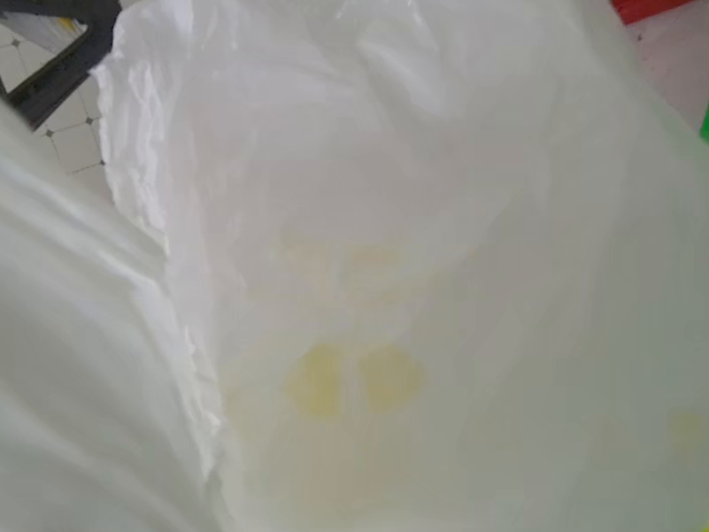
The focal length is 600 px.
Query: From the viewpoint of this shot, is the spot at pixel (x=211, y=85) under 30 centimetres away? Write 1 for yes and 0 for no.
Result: 1
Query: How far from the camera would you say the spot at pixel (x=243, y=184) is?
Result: 11.2 centimetres
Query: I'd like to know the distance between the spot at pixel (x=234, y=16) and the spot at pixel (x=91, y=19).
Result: 15.9 centimetres
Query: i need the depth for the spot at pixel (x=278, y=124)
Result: 11.6 centimetres
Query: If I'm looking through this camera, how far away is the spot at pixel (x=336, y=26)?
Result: 12.2 centimetres
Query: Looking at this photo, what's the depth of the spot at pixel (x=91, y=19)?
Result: 24.9 centimetres
